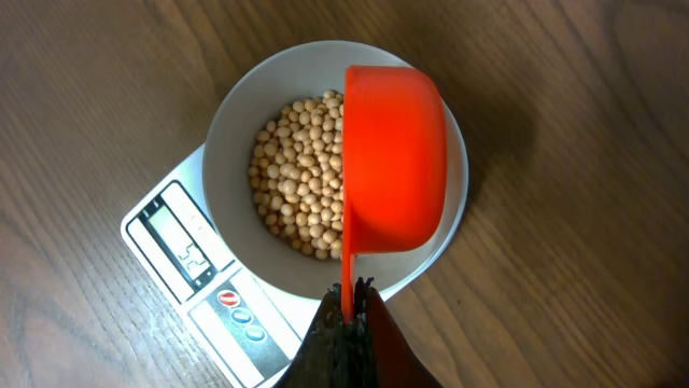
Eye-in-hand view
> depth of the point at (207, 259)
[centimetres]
23
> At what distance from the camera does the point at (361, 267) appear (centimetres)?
17
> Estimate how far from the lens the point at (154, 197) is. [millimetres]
233
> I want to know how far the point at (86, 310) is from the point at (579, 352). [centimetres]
35
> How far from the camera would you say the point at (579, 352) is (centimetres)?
23
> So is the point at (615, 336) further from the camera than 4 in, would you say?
Yes
